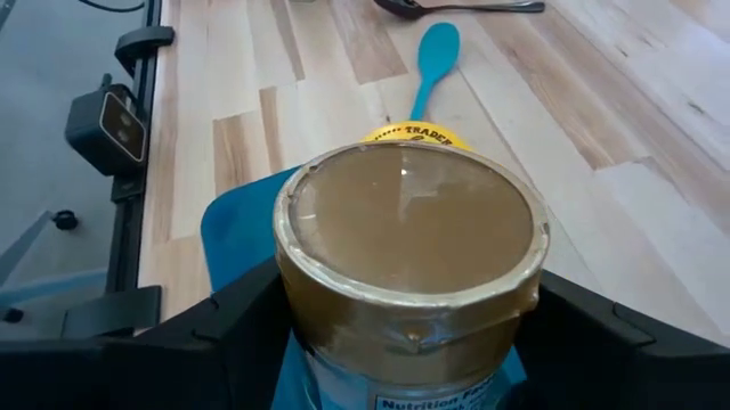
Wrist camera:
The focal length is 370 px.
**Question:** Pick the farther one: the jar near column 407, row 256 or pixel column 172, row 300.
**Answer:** Pixel column 172, row 300 sits farther back.

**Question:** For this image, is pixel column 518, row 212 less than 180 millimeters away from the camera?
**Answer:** yes

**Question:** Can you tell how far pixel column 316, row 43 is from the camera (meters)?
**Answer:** Looks like 0.366 meters.

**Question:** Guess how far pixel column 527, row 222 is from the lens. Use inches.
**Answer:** 3.1 inches.

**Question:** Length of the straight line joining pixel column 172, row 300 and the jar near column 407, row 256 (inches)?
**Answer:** It's about 8.3 inches.

